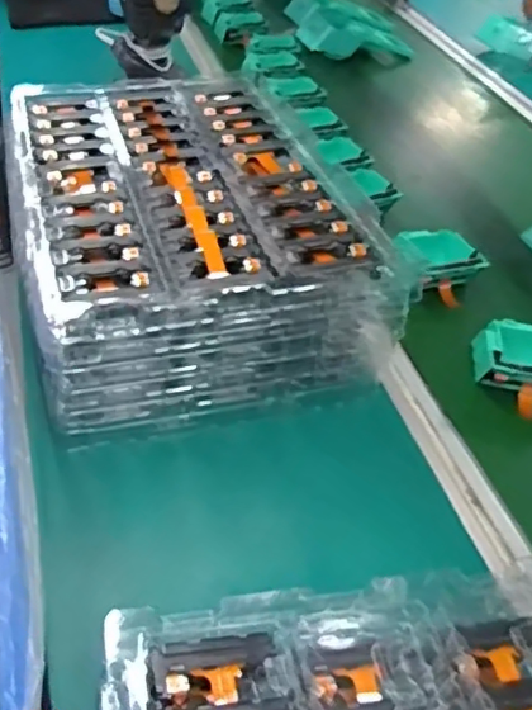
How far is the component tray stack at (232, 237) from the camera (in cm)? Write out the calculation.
Opposite edges: (15, 257), (400, 257)
True size ≈ 35.7 cm
Size in pixels = 400 − 15 = 385 px
Focal length ≈ 720 px
Depth = focal length × true size ÷ size in pixels = 720 × 35.7 ÷ 385 = 66.8 cm
